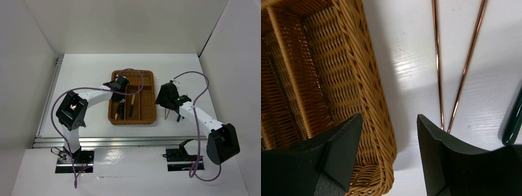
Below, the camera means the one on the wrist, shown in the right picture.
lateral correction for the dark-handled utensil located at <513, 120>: right
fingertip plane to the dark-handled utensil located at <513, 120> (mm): 22
